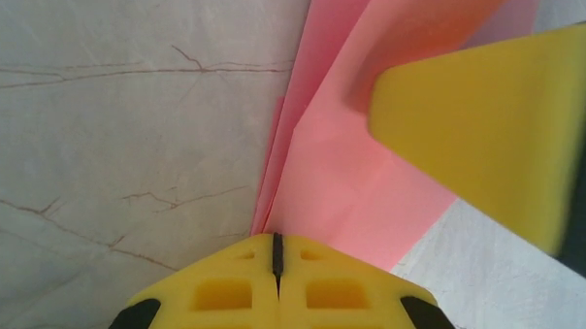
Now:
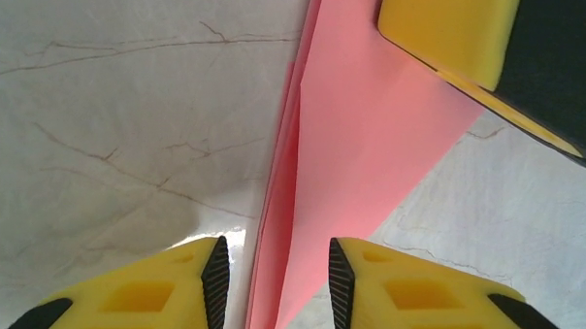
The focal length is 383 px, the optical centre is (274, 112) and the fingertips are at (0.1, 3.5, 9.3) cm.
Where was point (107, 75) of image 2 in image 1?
[48, 107]
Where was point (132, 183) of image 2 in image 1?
[75, 243]
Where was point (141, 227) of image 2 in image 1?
[84, 299]
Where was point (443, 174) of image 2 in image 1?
[449, 227]
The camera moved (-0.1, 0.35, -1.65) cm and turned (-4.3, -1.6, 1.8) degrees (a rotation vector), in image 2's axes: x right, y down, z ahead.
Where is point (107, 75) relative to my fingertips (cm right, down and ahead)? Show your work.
Same point in image 1: (48, 107)
Lens distortion: small
Without the rotation = (48, 107) rotated by (4.3, 1.6, -1.8) degrees = (61, 85)
Parallax in x = 61 - 107 = -46 px
Pixels from centre = 61 - 274 = -213 px
Depth = (focal length * move right - pixels from centre * move ahead) / parallax = (383 * (-0.1) - (-213) * (-1.65)) / (-46) = (-38.3 - 351.45) / (-46) = -389.75 / (-46) = 8.5 cm
Right of the camera = (x - centre x) * depth / focal length = (107 - 274) * 8.5 / 383 = -3.7 cm
Down from the camera = (y - centre y) * depth / focal length = (75 - 112) * 8.5 / 383 = -0.8 cm
Offset = (right, down, depth) - fingertips = (-3.7, -0.8, 8.5) - (0.1, 3.5, 9.3) = (-3.8, -4.3, -0.8) cm
Would the fingertips close on that exact spot? no
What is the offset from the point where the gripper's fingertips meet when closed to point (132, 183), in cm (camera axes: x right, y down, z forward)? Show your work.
Same point in image 1: (75, 243)
Lens distortion: small
Without the rotation = (75, 243) rotated by (4.3, 1.6, -1.8) degrees = (96, 216)
Parallax in x = 96 - 132 = -36 px
Pixels from centre = 96 - 274 = -178 px
Depth = (focal length * move right - pixels from centre * move ahead) / parallax = (383 * (-0.1) - (-178) * (-1.65)) / (-36) = (-38.3 - 293.7) / (-36) = -332 / (-36) = 9.2 cm
Right of the camera = (x - centre x) * depth / focal length = (132 - 274) * 9.2 / 383 = -3.4 cm
Down from the camera = (y - centre y) * depth / focal length = (183 - 112) * 9.2 / 383 = 1.7 cm
Offset = (right, down, depth) - fingertips = (-3.4, 1.7, 9.2) - (0.1, 3.5, 9.3) = (-3.5, -1.8, -0.1) cm
Would the fingertips close on that exact spot? maybe
